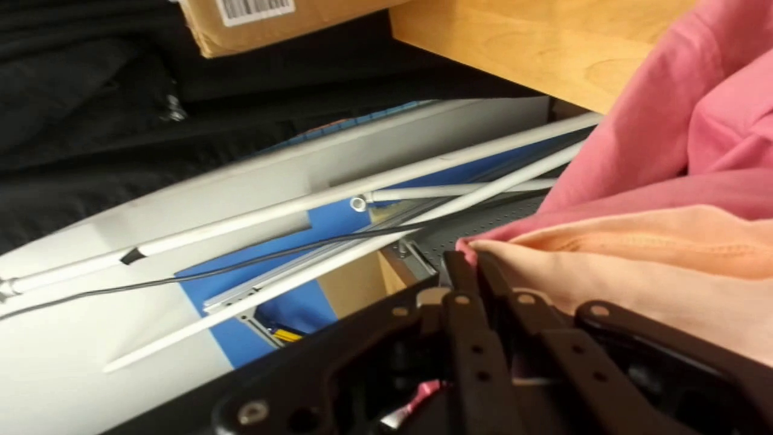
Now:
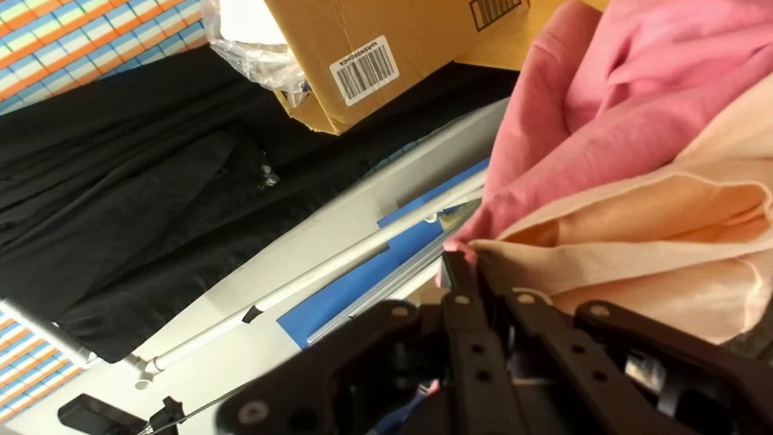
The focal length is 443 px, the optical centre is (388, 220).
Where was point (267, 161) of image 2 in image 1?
[175, 91]
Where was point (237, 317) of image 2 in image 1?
[115, 255]
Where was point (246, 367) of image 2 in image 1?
[130, 315]
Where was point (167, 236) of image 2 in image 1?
[42, 144]
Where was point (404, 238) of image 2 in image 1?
[329, 222]
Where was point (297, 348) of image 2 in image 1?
[192, 309]
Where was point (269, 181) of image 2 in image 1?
[175, 115]
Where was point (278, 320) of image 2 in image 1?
[175, 274]
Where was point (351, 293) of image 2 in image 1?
[260, 263]
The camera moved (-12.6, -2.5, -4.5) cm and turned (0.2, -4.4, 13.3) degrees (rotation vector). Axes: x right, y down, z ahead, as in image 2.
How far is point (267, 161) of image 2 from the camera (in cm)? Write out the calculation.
Same point in image 1: (175, 91)
Lens distortion: small
Corrected for the turn = (175, 91) rotated by (-0.2, 4.4, -13.3) degrees = (193, 144)
Shift in x = 193 − 267 = -74 px
Pixels from centre = 193 − 388 = -195 px
Depth = (focal length × move right − pixels from centre × move ahead) ÷ shift = (443 × (-12.6) − (-195) × (-4.5)) ÷ (-74) = (-5581.8 − 877.5) ÷ (-74) = -6459.3 ÷ (-74) = 87.3 cm
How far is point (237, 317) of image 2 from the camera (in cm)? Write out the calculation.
Same point in image 1: (115, 255)
Lens distortion: small
Corrected for the turn = (115, 255) rotated by (-0.2, 4.4, -13.3) degrees = (174, 311)
Shift in x = 174 − 237 = -63 px
Pixels from centre = 174 − 388 = -214 px
Depth = (focal length × move right − pixels from centre × move ahead) ÷ shift = (443 × (-12.6) − (-214) × (-4.5)) ÷ (-63) = (-5581.8 − 963) ÷ (-63) = -6544.8 ÷ (-63) = 103.9 cm
